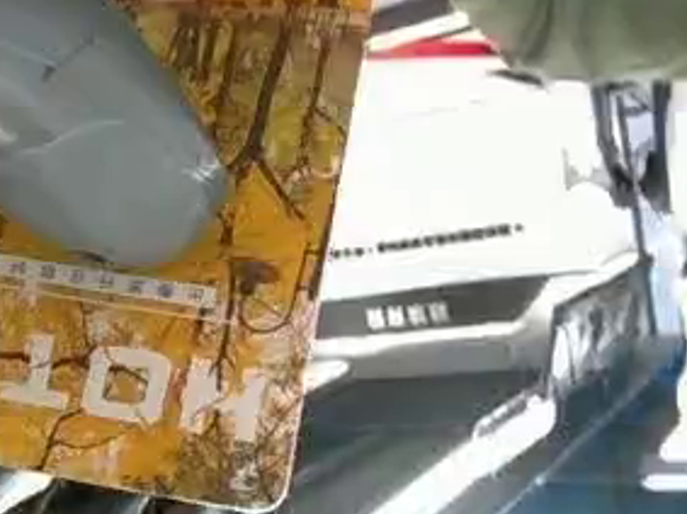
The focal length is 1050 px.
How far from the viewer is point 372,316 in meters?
8.116

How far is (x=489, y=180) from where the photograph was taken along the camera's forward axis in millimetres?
7513

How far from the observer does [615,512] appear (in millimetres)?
4382

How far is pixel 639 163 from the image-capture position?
2007mm

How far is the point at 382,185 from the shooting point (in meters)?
7.889

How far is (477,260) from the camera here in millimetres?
7660

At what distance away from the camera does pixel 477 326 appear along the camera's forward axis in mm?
7756

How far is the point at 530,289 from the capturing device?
24.730ft
